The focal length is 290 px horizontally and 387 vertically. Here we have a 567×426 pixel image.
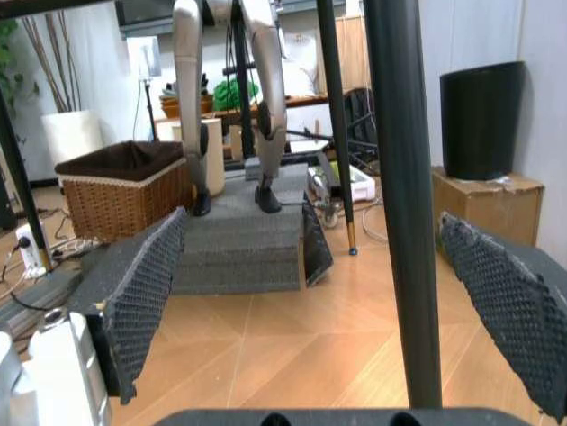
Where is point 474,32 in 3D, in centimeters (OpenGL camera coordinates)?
(69.9, 49.3, -105.0)

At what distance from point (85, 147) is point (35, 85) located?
30.13 inches

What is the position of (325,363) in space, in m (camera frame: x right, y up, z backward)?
(0.094, -0.252, -0.649)

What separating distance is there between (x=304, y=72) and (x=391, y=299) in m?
1.88

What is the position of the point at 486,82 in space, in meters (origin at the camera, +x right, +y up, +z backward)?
(0.561, 0.270, -0.796)

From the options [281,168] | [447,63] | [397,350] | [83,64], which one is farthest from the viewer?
[83,64]

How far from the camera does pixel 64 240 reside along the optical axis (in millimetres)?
1438

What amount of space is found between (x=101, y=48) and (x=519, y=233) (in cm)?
297.3

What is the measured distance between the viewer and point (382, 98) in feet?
0.88

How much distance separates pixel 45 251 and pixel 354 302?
47.11 inches

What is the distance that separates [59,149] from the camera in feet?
7.32

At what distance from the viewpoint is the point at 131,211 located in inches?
37.73

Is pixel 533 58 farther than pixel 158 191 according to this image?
No

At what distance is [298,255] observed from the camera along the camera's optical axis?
2.886ft

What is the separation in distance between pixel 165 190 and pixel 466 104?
1012 mm

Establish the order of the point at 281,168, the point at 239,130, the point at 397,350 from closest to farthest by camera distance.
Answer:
the point at 397,350, the point at 281,168, the point at 239,130

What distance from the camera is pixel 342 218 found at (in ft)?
4.24

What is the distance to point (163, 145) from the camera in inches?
50.63

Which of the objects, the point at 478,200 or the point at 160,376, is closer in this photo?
the point at 160,376

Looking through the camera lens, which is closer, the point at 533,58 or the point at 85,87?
the point at 533,58

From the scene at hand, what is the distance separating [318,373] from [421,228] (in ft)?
1.43

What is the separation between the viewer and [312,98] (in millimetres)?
2133

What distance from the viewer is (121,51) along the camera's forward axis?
243.8cm
